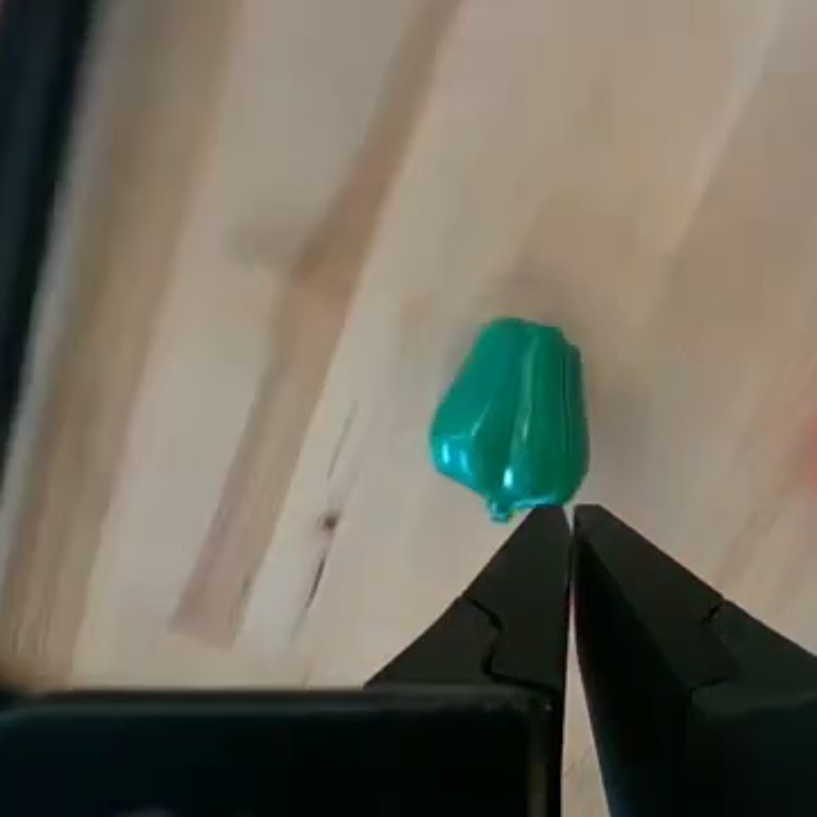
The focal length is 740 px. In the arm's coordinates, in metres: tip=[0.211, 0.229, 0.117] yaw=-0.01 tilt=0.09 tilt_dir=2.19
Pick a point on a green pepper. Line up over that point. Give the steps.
Green pepper: at (509, 443)
Where the gripper would land: (570, 379)
Offset right in the image ≈ -0.017 m
Offset up in the image ≈ -0.015 m
Image right, in the arm's axes = (cos(yaw), sin(yaw)) = (cos(-0.01), sin(-0.01)) = (1.000, -0.010)
Image up, in the arm's axes = (-sin(yaw), cos(yaw)) = (0.010, 1.000)
Move = offset right · image right + offset up · image up = -0.017 · (1.000, -0.010) + (-0.015) · (0.010, 1.000) = (-0.017, -0.015) m
New position = tip + move = (0.211, 0.229) + (-0.017, -0.015) = (0.194, 0.214) m
Distance to move = √((-0.017)² + (-0.015)²) = 0.023 m
Lined up to begin with (within 0.02 m)? 0.023 ≥ 0.02, so no
